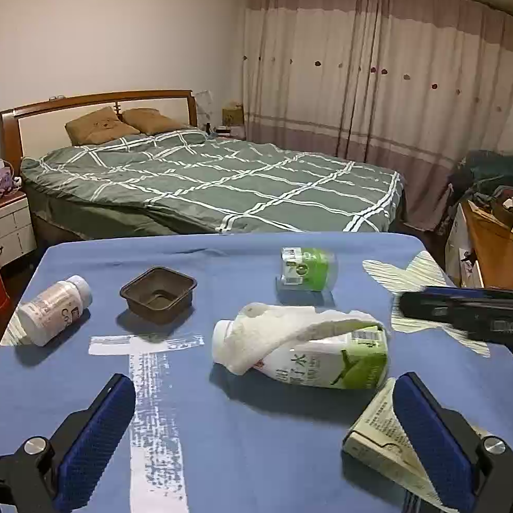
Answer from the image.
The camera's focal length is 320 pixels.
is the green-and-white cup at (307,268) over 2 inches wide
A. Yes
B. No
A.

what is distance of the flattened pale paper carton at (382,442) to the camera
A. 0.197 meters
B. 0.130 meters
A.

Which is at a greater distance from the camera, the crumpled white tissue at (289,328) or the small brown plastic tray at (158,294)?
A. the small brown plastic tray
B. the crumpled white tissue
A.

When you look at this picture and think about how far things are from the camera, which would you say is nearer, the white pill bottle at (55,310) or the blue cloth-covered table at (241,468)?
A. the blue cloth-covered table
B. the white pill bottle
A.

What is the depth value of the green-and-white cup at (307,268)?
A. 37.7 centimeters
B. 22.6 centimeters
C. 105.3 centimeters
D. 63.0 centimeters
A.

